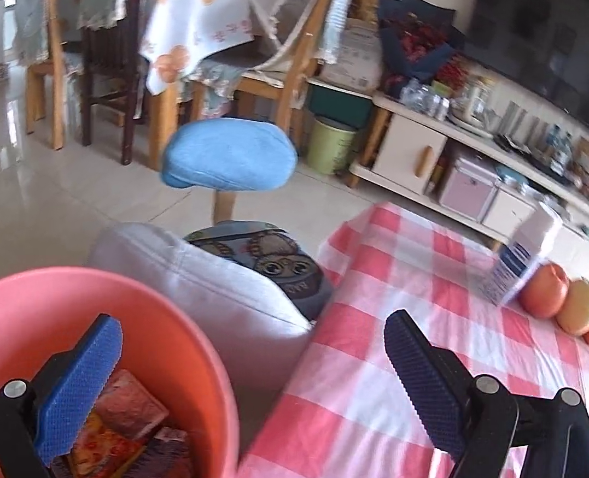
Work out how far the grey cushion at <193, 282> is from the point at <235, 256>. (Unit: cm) Approx. 32.7 cm.
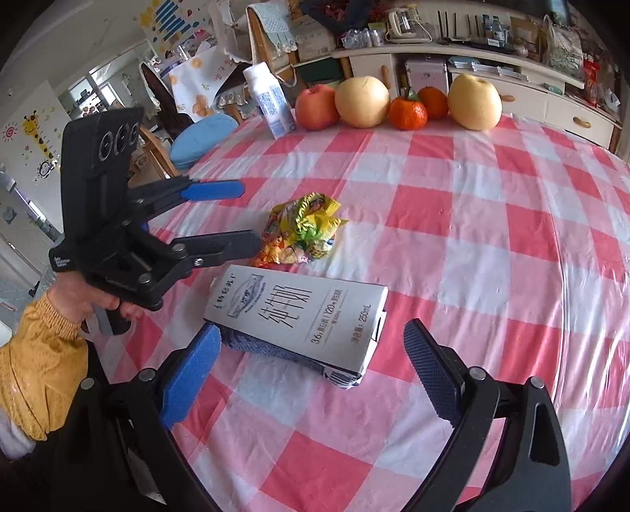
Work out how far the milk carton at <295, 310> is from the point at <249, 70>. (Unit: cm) Approx. 36.5 cm.
